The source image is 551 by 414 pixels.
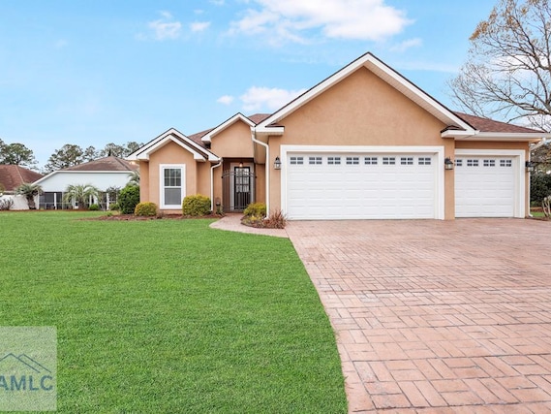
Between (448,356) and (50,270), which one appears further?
(50,270)

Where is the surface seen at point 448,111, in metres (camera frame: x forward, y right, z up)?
(12.91, 6.50, 3.56)

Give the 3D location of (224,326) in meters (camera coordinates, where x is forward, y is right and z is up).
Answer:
(3.57, -0.53, -1.23)

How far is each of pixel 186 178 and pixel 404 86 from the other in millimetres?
10445

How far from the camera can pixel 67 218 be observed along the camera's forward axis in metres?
15.7

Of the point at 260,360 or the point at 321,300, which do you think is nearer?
the point at 260,360

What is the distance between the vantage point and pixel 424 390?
2.57 meters

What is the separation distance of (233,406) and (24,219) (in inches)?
617

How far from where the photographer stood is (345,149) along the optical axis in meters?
13.3

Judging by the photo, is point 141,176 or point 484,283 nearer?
point 484,283

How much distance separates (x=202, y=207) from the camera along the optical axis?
1622 cm

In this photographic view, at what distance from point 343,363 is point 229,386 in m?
1.00

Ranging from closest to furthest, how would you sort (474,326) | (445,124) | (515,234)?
1. (474,326)
2. (515,234)
3. (445,124)

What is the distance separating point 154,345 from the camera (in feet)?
10.2

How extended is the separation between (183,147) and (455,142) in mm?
12136

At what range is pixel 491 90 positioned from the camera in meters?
23.1

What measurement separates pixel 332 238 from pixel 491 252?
3652mm

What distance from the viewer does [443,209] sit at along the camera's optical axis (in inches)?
533

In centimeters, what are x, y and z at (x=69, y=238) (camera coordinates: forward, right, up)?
(883, -523, -78)

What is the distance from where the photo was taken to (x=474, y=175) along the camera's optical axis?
47.8 feet

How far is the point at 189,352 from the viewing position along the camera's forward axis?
301 centimetres

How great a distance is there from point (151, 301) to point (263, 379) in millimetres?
2173

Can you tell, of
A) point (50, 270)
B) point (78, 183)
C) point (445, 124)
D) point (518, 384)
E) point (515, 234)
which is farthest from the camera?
point (78, 183)
